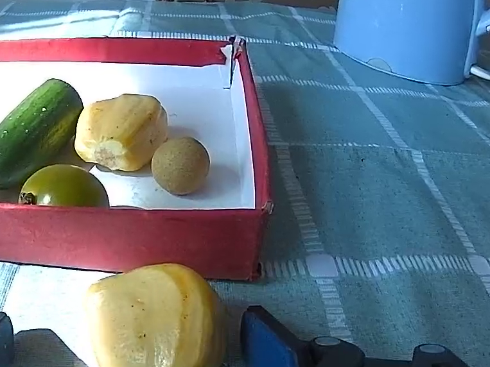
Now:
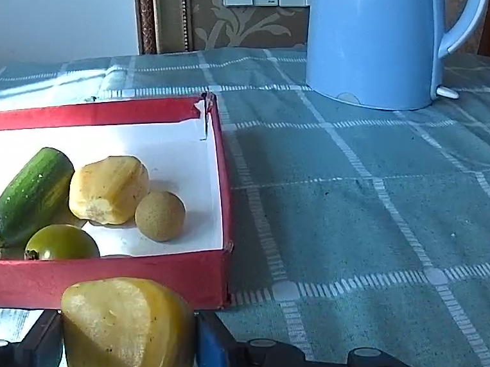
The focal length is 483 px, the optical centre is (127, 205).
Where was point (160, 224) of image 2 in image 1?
[182, 175]
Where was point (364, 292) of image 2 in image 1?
[408, 274]
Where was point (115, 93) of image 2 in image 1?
[131, 34]
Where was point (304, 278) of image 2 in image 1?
[342, 252]
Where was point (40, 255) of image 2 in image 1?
[37, 200]
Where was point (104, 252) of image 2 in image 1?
[113, 202]
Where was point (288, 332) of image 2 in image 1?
[326, 314]
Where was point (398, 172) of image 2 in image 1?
[436, 147]
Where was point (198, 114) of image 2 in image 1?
[224, 60]
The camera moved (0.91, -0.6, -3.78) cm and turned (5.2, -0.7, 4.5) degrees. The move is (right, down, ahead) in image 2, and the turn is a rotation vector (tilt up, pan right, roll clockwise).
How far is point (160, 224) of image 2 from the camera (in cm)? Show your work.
In image 1: (182, 175)
Lens distortion: small
With the camera's turn undone = (182, 175) rotated by (-5.2, 0.7, -4.5) degrees = (187, 214)
Parallax in x = 187 − 160 = 27 px
Pixels from centre = 187 − 127 = 60 px
Depth = (focal length × move right − pixels from centre × move ahead) / parallax = (483 × 0.91 − 60 × (-3.78)) / 27 = (439.53 − (-226.8)) / 27 = 666.33 / 27 = 24.7 cm
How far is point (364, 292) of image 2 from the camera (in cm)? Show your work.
In image 1: (408, 274)
Lens distortion: too large to triangulate
Estimated depth ≈ 21.5 cm
